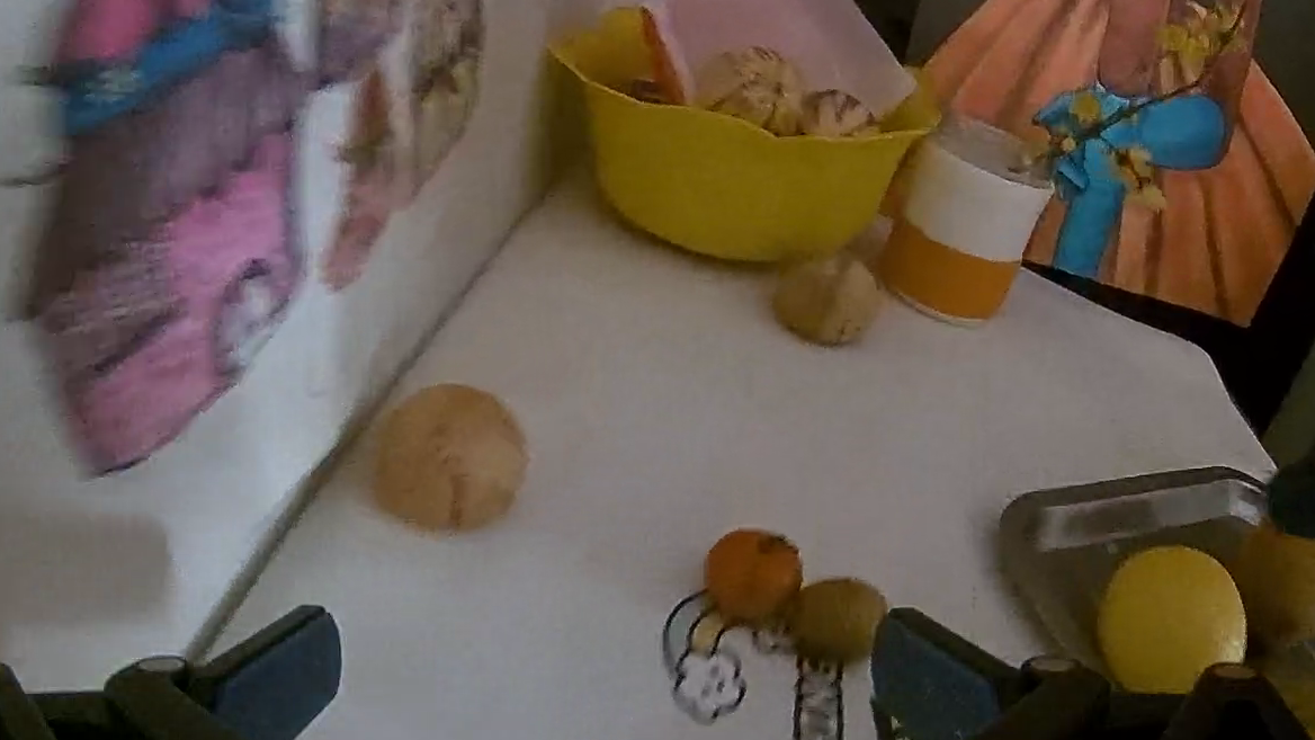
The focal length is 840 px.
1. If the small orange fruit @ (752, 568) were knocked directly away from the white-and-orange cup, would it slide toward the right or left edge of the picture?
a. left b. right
a
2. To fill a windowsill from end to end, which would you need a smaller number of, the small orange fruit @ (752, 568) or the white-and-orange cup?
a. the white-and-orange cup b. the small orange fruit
a
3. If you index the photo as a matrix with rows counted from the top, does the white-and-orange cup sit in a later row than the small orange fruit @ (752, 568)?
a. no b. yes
a
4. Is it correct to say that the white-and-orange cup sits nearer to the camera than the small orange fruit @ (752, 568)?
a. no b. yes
a
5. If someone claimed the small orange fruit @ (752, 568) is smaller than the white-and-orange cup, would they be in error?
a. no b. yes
a
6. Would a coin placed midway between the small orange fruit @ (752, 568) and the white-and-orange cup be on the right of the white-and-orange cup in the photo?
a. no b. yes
a
